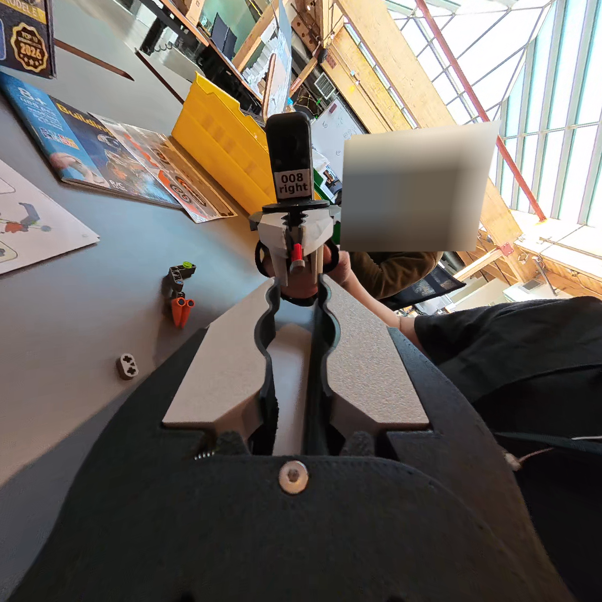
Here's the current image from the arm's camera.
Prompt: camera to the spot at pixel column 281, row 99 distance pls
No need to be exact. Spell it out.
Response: one hundred twenty-one centimetres

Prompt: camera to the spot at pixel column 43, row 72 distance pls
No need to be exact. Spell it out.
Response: twenty-three centimetres

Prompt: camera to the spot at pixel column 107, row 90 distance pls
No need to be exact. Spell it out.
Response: thirty-six centimetres

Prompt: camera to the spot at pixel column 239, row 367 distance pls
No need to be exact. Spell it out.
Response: eight centimetres

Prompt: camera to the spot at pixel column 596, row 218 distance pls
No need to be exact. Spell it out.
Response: four hundred ninety-four centimetres

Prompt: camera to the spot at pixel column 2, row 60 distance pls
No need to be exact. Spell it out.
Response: twenty centimetres

